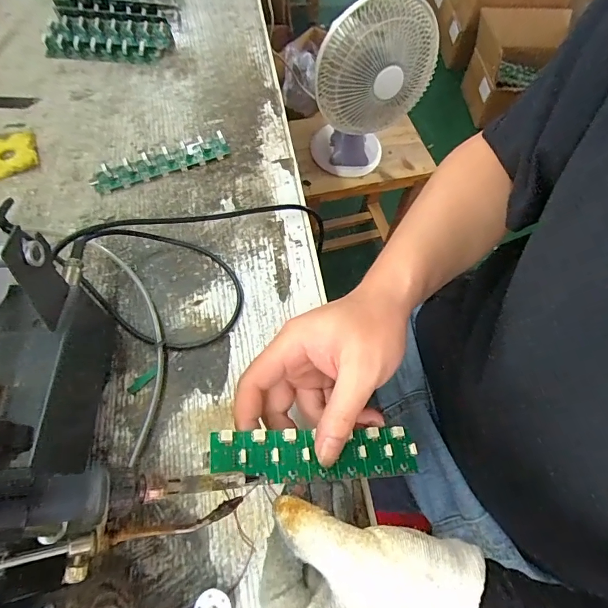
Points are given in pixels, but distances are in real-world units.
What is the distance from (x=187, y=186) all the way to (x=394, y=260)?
0.754ft

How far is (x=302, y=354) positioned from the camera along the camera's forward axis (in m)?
0.252

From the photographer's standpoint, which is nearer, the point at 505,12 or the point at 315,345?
the point at 315,345

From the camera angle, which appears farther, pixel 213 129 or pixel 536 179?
pixel 213 129

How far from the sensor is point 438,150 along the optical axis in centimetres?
138.1

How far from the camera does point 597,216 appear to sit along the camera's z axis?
0.815 feet

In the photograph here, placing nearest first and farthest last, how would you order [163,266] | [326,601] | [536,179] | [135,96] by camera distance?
[326,601]
[536,179]
[163,266]
[135,96]

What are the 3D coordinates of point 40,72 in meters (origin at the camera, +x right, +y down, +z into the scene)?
(-0.312, -0.275, 0.478)

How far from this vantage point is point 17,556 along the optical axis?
0.156m

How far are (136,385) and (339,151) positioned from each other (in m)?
0.658

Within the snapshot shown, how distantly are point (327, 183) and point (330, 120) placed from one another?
153 mm

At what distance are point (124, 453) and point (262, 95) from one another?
1.322 feet

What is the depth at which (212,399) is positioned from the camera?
1.034 feet

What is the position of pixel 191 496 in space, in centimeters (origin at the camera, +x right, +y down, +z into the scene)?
(-8.0, 13.5, 28.5)

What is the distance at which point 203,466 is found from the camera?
0.293m

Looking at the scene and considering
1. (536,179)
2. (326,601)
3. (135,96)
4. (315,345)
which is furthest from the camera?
(135,96)

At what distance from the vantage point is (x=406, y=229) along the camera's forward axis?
336mm

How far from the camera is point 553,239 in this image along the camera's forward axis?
0.282 metres

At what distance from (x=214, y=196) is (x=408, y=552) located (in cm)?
34.2

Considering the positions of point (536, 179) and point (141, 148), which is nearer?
point (536, 179)

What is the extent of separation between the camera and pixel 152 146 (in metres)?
0.431

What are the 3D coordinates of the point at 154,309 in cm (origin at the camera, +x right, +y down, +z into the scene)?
(-12.7, 0.5, 34.3)

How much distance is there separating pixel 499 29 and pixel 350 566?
160.8 centimetres
